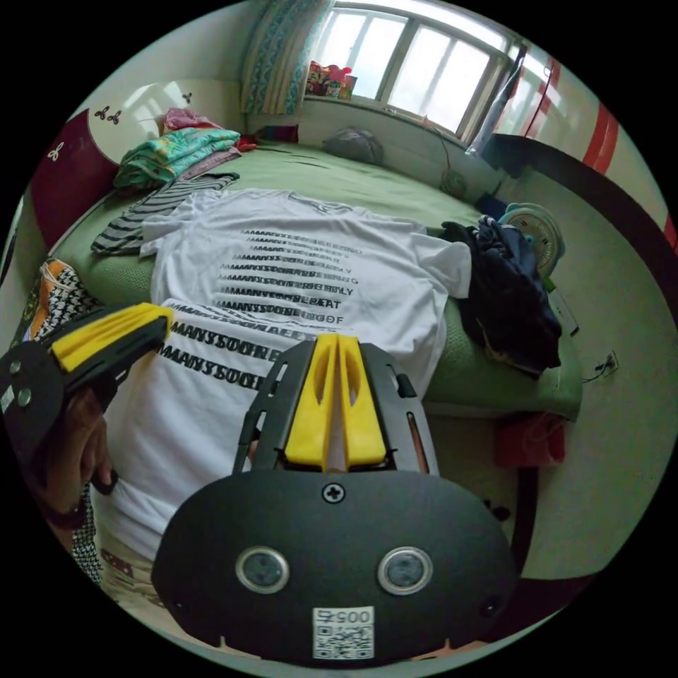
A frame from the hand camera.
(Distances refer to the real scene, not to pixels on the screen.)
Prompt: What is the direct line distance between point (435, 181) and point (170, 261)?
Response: About 1.670m.

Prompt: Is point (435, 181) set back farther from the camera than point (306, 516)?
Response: Yes.

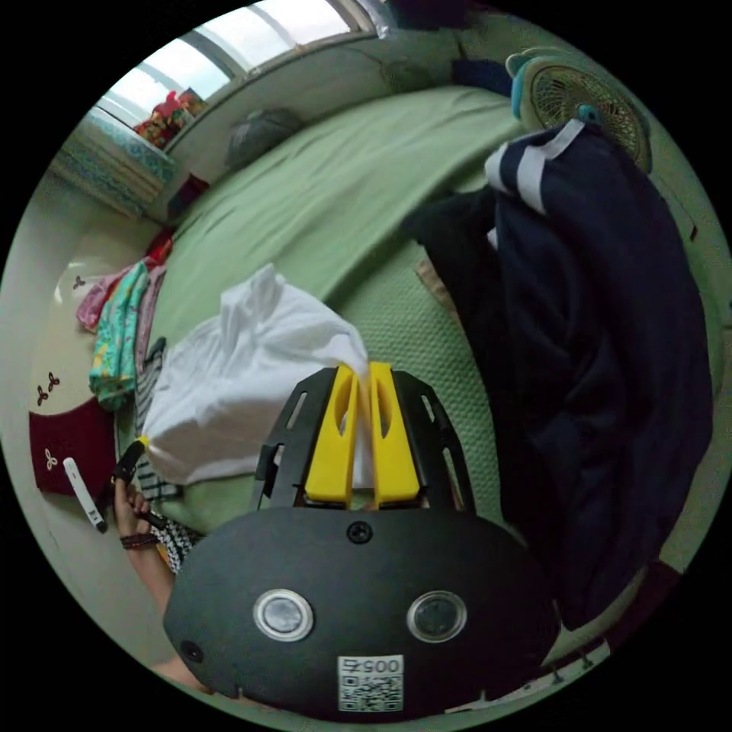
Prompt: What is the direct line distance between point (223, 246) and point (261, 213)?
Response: About 0.132m.

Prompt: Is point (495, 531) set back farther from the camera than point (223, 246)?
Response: No.

